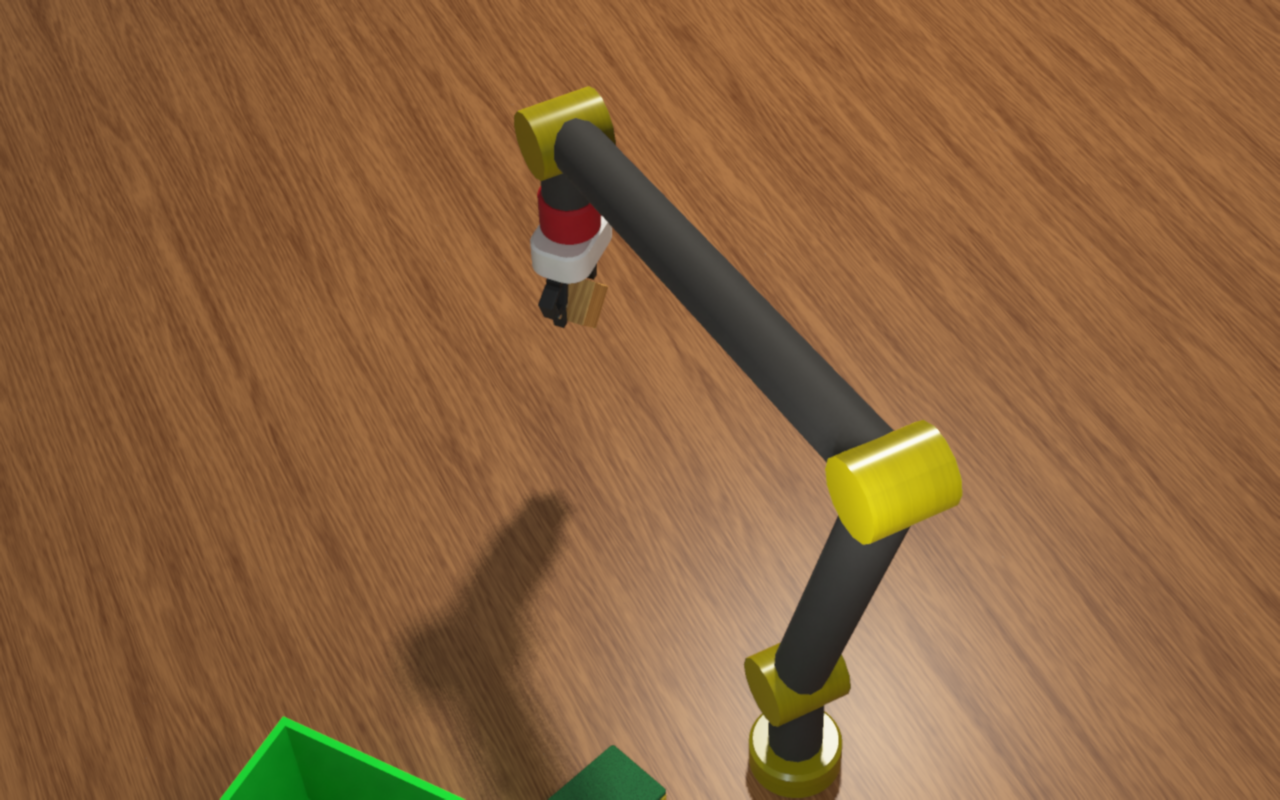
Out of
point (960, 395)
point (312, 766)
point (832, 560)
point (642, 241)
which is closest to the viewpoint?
point (832, 560)

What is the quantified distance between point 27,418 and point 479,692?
62.3 cm

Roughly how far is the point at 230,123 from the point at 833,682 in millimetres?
1174

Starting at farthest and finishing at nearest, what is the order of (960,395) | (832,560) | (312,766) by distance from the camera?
(960,395) > (312,766) > (832,560)

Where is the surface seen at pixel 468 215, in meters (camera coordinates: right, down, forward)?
(-0.200, -0.215, 2.291)

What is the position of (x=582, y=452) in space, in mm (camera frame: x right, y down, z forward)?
(-59, 54, 2033)

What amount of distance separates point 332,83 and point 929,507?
4.537ft

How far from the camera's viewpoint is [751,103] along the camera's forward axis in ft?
7.898

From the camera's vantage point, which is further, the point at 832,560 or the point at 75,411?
the point at 75,411

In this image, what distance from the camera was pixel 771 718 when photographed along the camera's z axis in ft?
5.472

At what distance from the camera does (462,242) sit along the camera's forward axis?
2.260m

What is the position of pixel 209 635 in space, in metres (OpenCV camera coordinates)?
(-0.415, 0.227, 1.895)

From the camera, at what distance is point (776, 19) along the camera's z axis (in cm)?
252.0

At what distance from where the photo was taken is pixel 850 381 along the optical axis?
2.085 m

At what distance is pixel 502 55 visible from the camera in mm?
2495

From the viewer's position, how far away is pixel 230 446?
6.762 feet

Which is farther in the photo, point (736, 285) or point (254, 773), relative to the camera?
point (254, 773)

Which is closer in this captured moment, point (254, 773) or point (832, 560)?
point (832, 560)

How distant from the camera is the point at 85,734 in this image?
182.4 centimetres

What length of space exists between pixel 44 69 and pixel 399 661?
3.535ft

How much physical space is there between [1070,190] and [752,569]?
2.179 ft

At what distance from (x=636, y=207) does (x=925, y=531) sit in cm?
54.4

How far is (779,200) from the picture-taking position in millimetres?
2284
